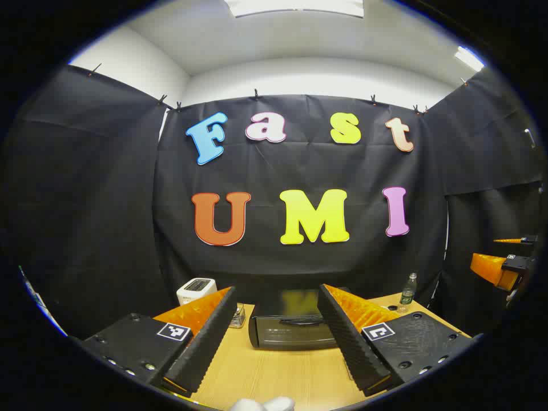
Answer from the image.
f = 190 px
**The black electric oven at (291, 330) to the green-labelled bottle at (407, 291), how far?**
Around 45.8 cm.

**The point at (367, 113) to the point at (367, 225), how far?**
Around 74.7 cm.

**The point at (302, 122) to the point at (318, 262), how far?**
Around 80.8 cm.

